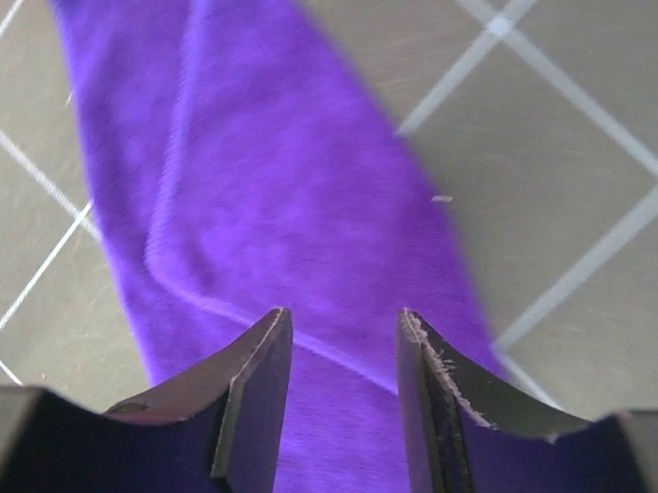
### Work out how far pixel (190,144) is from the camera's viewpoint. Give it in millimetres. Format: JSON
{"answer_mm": 256}

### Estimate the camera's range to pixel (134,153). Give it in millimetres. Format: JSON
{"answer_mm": 265}

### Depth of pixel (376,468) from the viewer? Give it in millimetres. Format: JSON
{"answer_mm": 247}

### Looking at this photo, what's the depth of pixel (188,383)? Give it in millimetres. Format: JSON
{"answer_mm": 85}

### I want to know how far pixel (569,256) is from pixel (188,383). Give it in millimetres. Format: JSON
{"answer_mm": 189}

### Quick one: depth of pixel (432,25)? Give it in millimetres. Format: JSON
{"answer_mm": 223}

